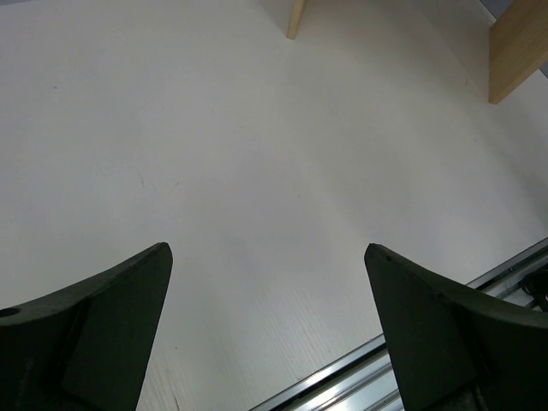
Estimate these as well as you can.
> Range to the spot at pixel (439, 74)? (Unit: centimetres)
About 60.7 cm
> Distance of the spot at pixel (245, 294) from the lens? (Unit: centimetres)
About 42.3 cm
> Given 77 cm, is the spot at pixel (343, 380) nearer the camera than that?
Yes
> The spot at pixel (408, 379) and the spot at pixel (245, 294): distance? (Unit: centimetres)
About 33.1 cm
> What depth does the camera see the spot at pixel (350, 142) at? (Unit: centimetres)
About 52.6 cm
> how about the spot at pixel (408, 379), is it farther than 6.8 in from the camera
No
